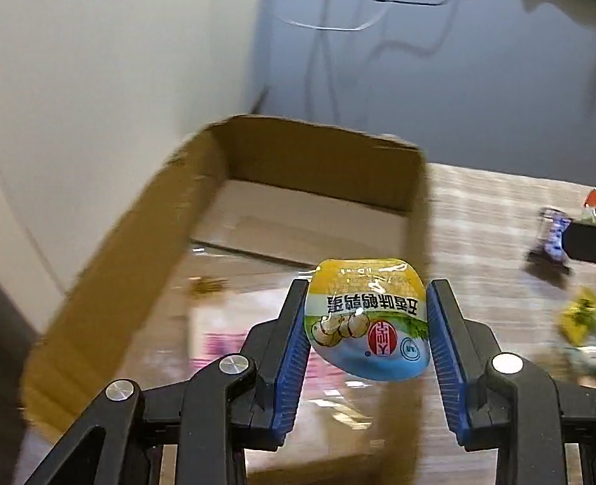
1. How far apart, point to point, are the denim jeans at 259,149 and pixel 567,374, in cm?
no denim jeans in this image
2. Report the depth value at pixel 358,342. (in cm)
10.5 cm
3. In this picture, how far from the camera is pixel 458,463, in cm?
17.5 cm
